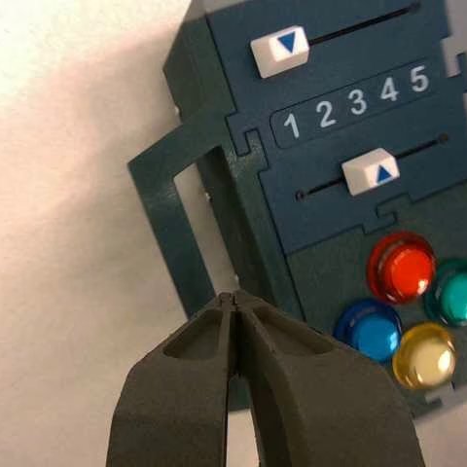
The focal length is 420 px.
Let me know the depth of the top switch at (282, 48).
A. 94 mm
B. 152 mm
B
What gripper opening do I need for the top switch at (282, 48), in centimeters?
2.0 cm.
